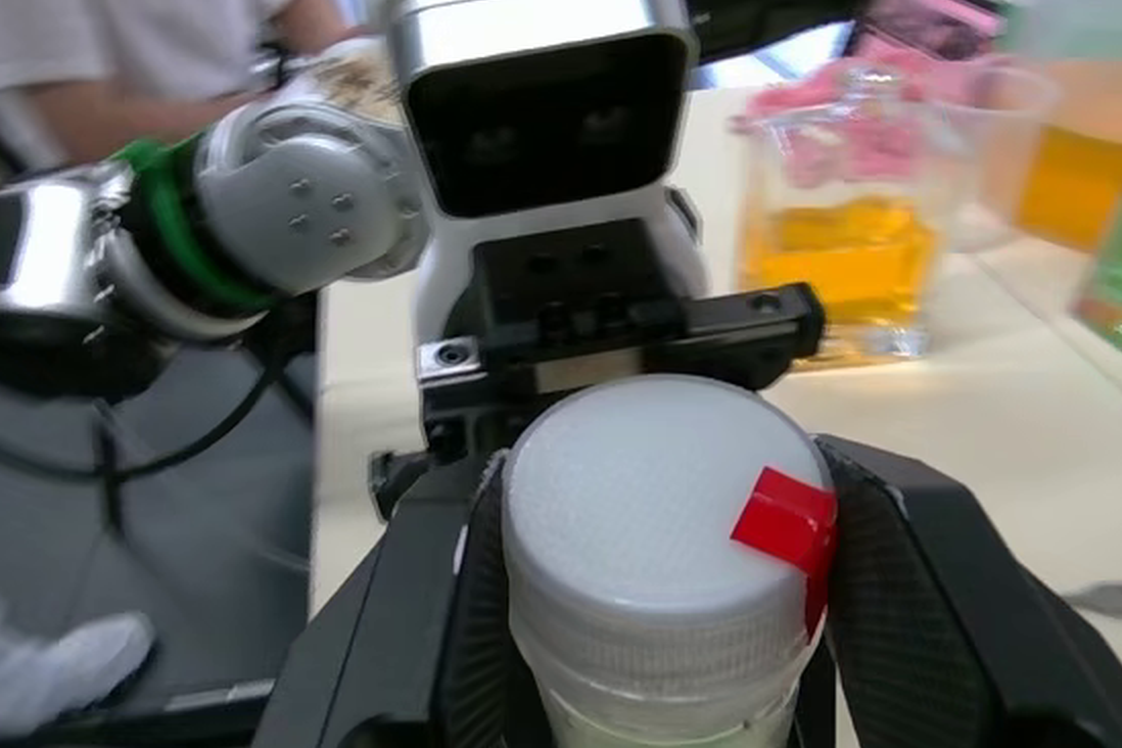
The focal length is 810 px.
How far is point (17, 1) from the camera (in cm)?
79.0
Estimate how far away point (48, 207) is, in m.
0.26
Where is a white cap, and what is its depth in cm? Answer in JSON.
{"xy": [661, 626], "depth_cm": 7.7}
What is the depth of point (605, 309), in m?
0.14
